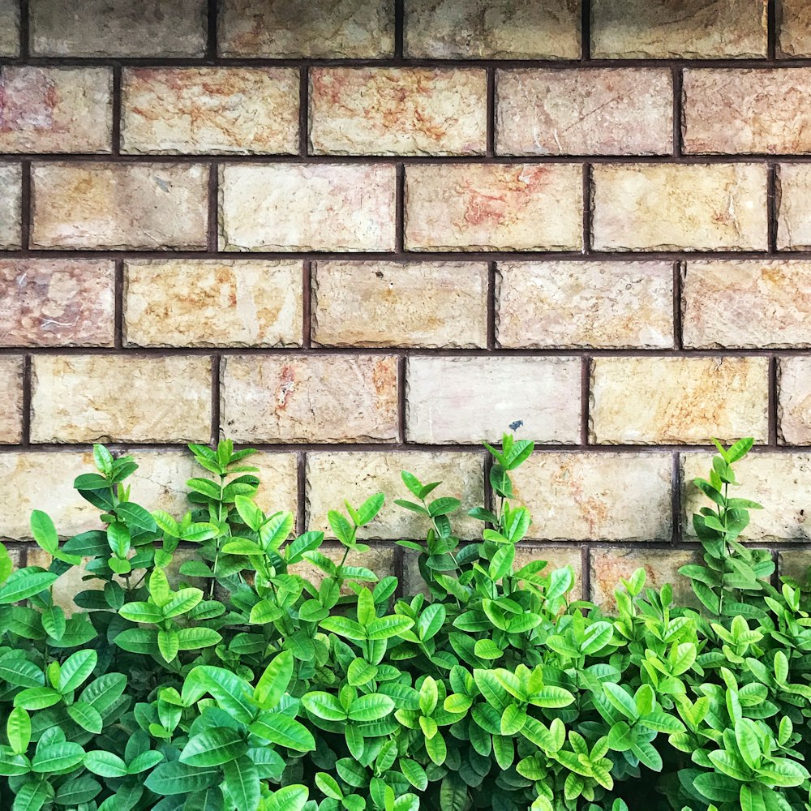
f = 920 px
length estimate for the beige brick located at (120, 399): 7.7 inches
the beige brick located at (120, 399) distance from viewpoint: 40.1 inches
